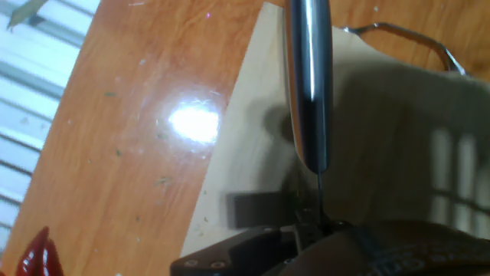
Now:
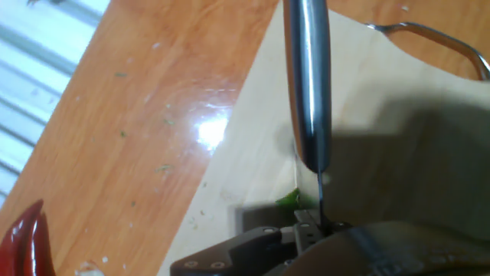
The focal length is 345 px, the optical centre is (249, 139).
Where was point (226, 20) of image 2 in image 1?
[208, 32]
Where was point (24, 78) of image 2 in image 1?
[11, 106]
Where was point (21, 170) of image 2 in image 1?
[21, 201]
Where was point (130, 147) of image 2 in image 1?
[127, 164]
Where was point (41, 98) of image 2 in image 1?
[32, 125]
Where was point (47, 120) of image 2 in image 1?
[41, 147]
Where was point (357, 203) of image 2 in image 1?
[348, 194]
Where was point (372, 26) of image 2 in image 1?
[346, 29]
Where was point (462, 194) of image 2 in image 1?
[439, 175]
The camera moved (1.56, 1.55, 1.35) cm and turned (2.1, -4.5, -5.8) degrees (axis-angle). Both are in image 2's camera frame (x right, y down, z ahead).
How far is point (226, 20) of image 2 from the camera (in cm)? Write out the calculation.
Match in image 1: (208, 32)
Lens distortion: small
With the camera's turn undone = (208, 32) rotated by (-2.1, 4.5, 5.8) degrees = (246, 44)
Shift in y = 44 - 20 = 24 px
Pixels from centre = 44 - 139 = -95 px
Depth = (focal length * move down - pixels from centre * move ahead) / shift = (345 * 1.55 - (-95) * 1.35) / 24 = (534.75 - (-128.25)) / 24 = 663 / 24 = 27.6 cm
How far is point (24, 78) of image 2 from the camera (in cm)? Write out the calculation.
Match in image 1: (11, 106)
Lens distortion: small
With the camera's turn undone = (11, 106) rotated by (-2.1, 4.5, 5.8) degrees = (53, 99)
Shift in x = 53 - 24 = 29 px
Pixels from centre = 53 - 249 = -196 px
Depth = (focal length * move right - pixels from centre * move ahead) / shift = (345 * 1.56 - (-196) * 1.35) / 29 = (538.2 - (-264.6)) / 29 = 802.8 / 29 = 27.7 cm
